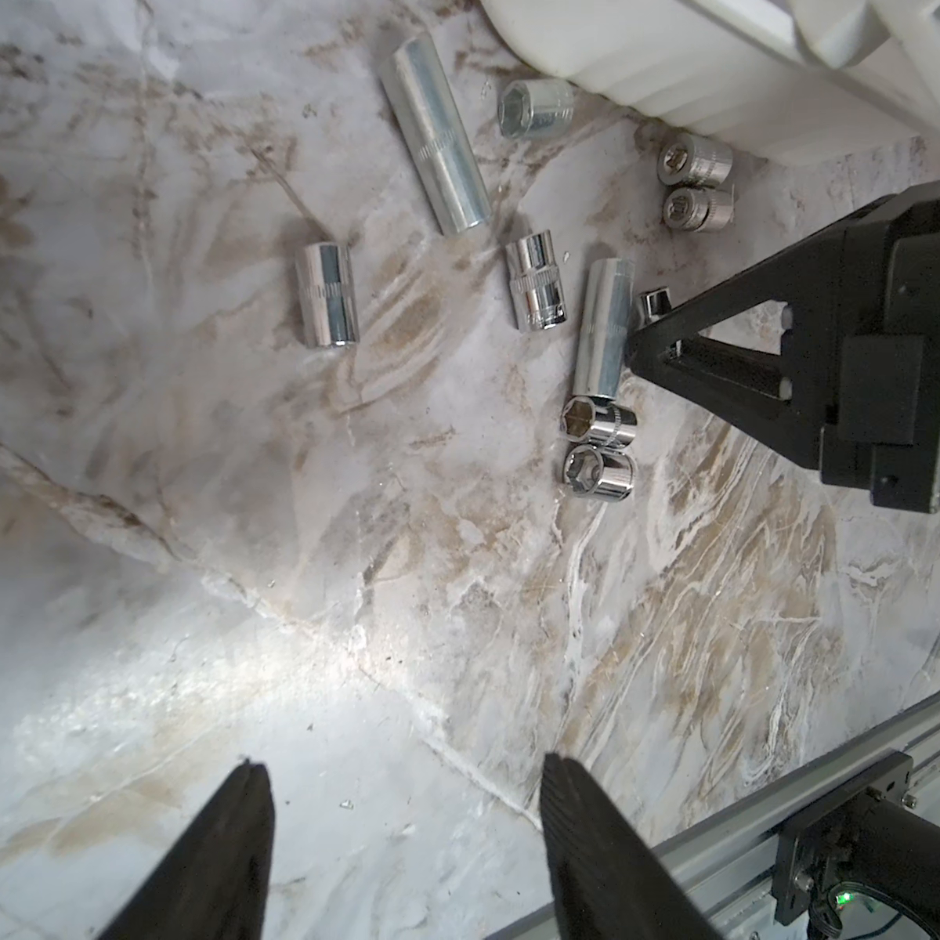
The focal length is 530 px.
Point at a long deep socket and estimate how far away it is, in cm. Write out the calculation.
Position in the image: (415, 83)
Edges: (407, 145), (462, 125)
Size in the image = sqrt((462 - 407)^2 + (145 - 125)^2) = 59 px
True size: about 1.7 cm
Distance from the camera = focal length * true size / size in the image = 530 * 1.7 / 59 = 15.3 cm
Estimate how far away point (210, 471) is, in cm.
14.5
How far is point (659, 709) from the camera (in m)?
0.264
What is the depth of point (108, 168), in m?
0.125
